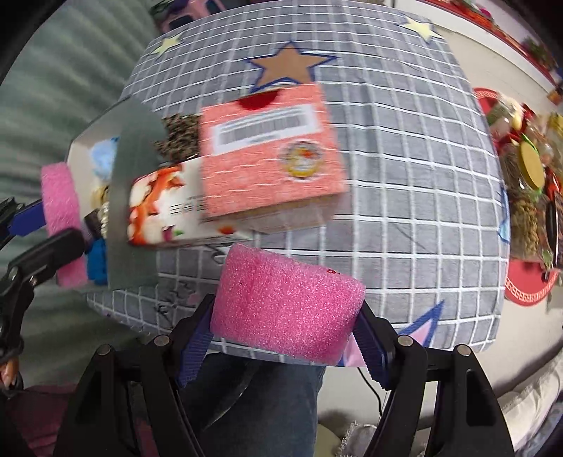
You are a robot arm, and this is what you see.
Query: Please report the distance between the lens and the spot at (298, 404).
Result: 0.264 meters
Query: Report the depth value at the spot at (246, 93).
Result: 0.277 meters
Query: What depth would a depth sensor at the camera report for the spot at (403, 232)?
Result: 0.232 meters
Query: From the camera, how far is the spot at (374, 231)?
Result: 0.238 meters
